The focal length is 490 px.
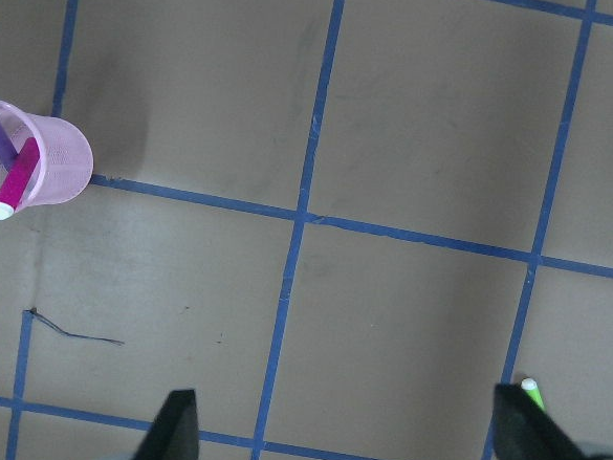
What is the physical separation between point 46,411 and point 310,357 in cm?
27.5

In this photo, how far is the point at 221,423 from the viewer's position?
503mm

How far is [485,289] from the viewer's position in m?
0.49

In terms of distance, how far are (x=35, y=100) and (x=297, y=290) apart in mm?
310

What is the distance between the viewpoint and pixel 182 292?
0.48 meters

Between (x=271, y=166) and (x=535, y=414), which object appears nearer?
(x=535, y=414)

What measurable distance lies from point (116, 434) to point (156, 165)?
27.9 cm

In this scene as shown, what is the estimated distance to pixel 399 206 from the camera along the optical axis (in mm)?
480

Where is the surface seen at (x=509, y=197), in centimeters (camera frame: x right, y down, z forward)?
(20.1, -3.2, 48.1)

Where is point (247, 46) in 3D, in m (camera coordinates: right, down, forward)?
(-0.055, -0.173, 0.458)

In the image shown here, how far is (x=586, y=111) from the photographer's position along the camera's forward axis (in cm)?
47.3

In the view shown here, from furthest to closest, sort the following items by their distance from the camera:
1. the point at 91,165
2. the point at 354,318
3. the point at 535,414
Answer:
1. the point at 354,318
2. the point at 91,165
3. the point at 535,414

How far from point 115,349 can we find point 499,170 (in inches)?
16.56

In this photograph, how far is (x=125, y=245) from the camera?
1.568 ft

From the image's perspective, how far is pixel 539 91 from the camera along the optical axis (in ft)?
1.54

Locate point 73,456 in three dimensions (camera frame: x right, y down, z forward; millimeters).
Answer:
(-240, 233, 504)

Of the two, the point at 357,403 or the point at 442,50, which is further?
the point at 357,403

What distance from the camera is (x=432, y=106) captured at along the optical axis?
46.9 centimetres

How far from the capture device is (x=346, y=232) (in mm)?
482

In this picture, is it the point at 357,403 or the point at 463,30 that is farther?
the point at 357,403

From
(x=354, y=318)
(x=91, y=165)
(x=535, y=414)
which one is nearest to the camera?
(x=535, y=414)

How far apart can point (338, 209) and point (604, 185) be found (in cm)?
26.4

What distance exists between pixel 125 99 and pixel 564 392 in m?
0.53
